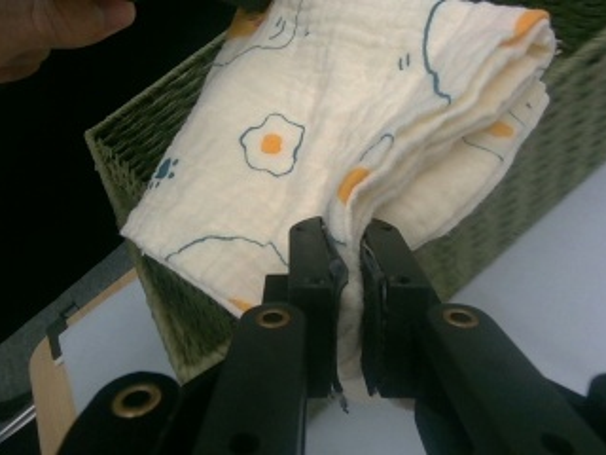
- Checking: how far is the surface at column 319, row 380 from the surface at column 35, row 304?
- 1393 mm
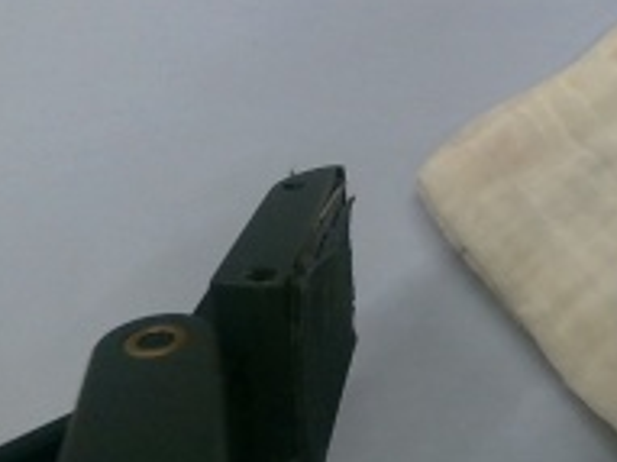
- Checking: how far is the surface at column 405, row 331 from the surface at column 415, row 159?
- 36 mm
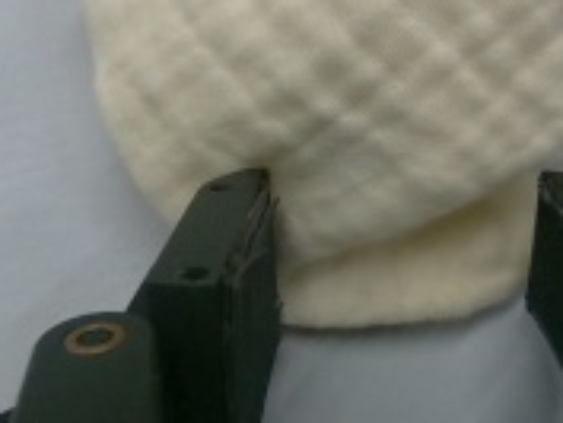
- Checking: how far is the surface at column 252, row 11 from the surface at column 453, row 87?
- 39 mm
